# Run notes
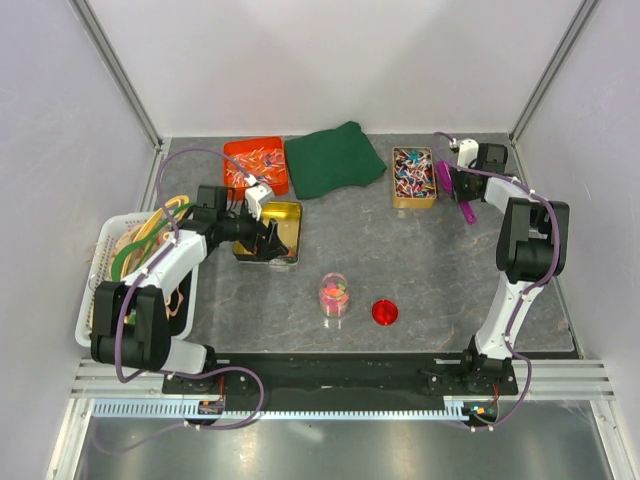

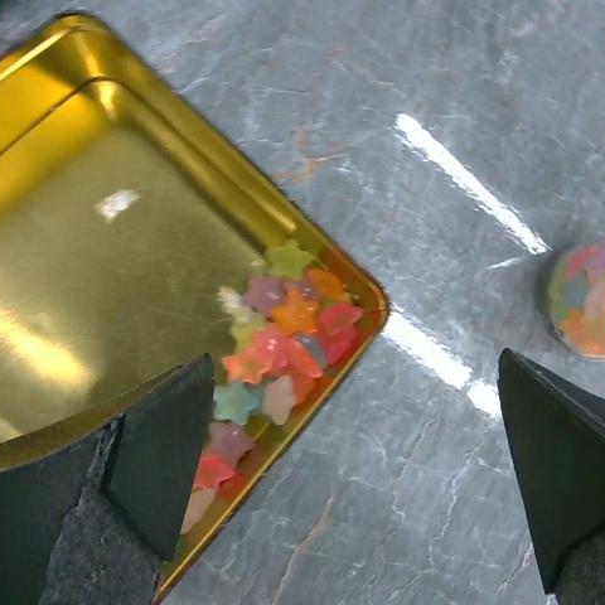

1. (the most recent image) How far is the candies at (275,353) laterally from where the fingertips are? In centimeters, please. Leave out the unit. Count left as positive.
+4
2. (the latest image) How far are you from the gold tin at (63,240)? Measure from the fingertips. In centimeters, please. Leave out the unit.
15
